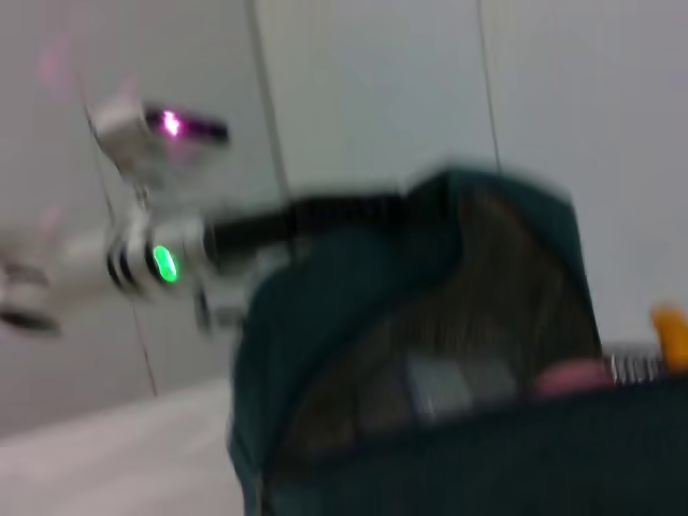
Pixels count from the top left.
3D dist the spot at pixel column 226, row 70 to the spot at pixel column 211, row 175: 0.20m.
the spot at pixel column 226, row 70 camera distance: 1.23m.
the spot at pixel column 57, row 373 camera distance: 1.25m.
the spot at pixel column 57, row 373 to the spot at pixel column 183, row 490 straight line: 0.88m.
